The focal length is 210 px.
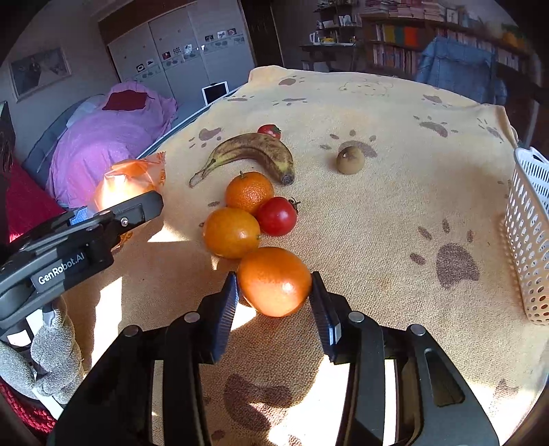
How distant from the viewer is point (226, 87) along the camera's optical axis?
1.220 m

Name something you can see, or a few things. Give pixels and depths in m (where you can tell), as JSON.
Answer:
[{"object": "white basket", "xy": [529, 236]}, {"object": "banana", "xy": [254, 149], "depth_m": 0.218}, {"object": "blanket", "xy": [394, 213], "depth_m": 0.154}]

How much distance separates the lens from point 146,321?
0.136 m

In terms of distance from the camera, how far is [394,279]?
123 millimetres

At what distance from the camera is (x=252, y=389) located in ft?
0.319

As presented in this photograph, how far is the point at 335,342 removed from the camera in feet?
0.220

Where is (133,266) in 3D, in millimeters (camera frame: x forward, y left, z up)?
(175, 138, -41)

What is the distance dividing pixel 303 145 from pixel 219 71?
3.749 m

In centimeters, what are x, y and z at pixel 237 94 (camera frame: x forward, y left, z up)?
(43.8, 8.3, 31.7)

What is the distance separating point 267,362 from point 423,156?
0.815 feet

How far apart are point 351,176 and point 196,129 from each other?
285mm

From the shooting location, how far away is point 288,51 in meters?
3.615

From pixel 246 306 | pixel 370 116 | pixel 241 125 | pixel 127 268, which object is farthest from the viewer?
pixel 241 125

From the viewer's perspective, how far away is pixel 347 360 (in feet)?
0.205

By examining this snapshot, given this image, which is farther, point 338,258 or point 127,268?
point 127,268

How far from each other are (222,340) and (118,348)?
0.042 metres

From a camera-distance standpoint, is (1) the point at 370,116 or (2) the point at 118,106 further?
(2) the point at 118,106

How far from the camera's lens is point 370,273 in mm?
131
